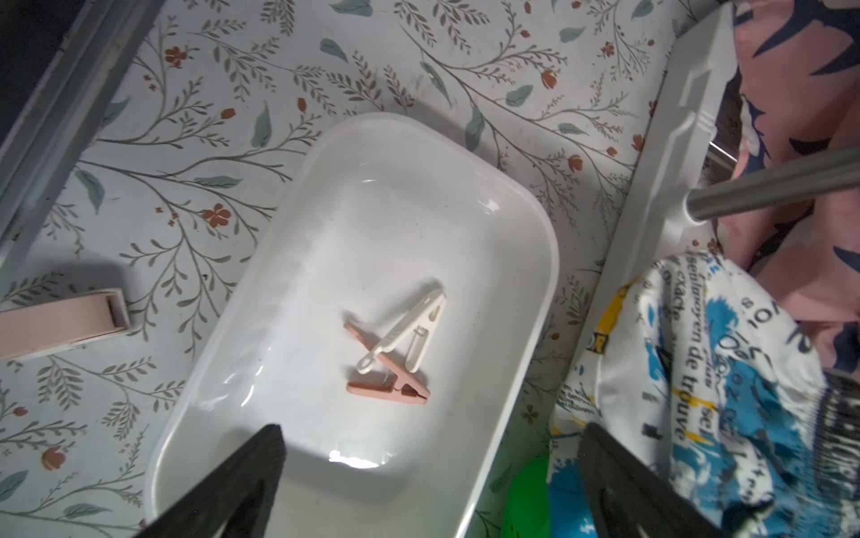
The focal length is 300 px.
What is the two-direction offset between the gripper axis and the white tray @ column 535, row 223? The gripper should go 6.8 centimeters right and 2.5 centimeters up.
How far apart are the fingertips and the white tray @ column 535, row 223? 14.2 centimeters from the fingertips.
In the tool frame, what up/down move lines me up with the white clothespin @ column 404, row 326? You'd move 4.2 centimeters down.
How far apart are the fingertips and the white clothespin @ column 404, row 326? 11.8 centimeters from the fingertips.
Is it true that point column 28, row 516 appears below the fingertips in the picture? Yes.
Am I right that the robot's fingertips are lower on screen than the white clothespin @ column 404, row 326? Yes.
